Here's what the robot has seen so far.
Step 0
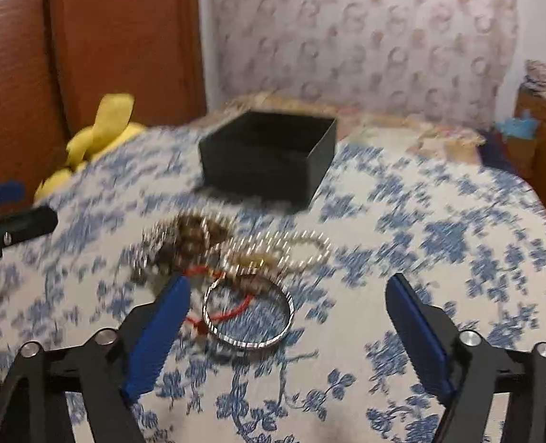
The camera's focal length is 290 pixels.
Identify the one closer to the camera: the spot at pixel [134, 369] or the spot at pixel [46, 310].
spot at pixel [134, 369]
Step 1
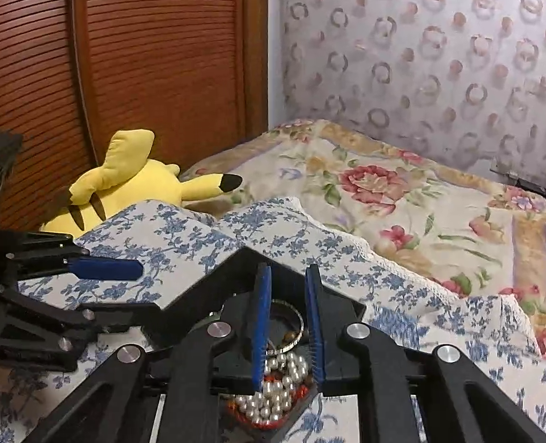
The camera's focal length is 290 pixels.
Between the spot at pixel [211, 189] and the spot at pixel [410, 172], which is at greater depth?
spot at pixel [410, 172]
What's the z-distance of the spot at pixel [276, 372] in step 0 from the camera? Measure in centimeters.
16.5
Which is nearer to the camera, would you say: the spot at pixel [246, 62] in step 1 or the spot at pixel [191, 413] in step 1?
spot at pixel [191, 413] in step 1
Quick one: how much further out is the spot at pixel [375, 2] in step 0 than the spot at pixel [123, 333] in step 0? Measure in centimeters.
141.8
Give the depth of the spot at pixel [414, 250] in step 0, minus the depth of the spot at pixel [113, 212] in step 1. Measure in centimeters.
-36.6
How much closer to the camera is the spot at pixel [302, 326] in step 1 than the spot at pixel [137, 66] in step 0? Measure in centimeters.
72.4
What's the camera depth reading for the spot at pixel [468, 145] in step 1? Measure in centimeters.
155.8
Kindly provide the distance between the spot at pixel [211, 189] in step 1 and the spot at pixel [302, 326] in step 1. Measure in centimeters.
53.4
